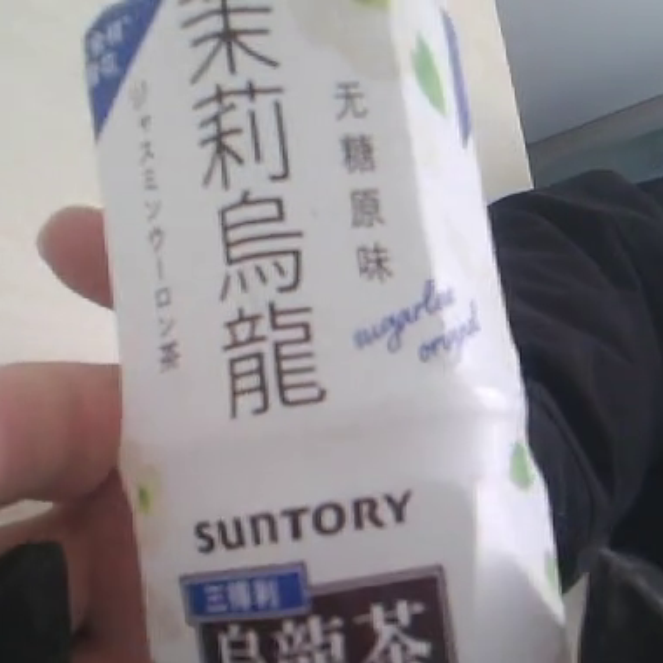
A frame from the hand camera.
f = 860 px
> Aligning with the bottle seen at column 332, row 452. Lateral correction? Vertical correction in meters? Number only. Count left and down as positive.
(+0.001, -0.033)
